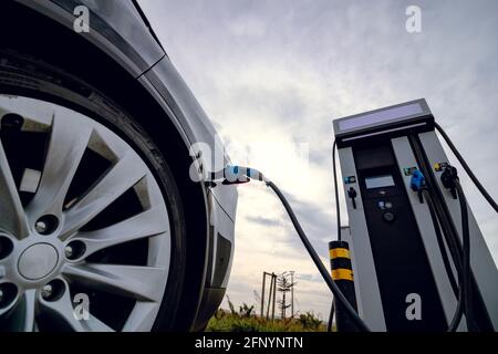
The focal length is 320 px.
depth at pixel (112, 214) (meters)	1.86
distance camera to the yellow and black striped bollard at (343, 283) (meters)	2.61
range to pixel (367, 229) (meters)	3.13
